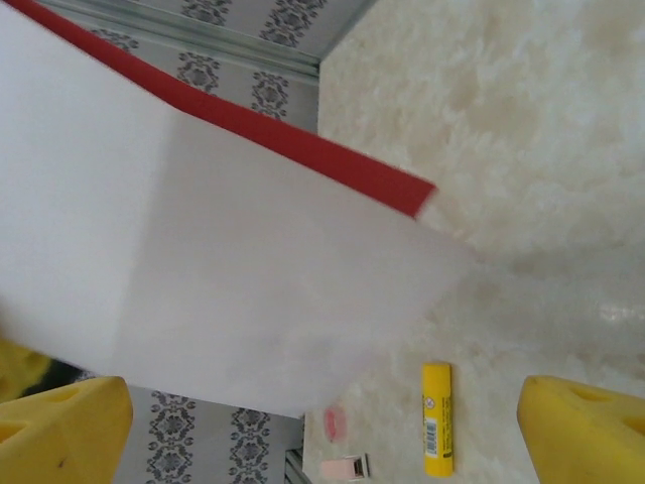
Q1. Suppose you trimmed away the left half of the picture. Would most of the letter remain?
A1. No

Q2. To slide the letter toward the centre of the photo, which side of it should I push, left or right?
A2. Left

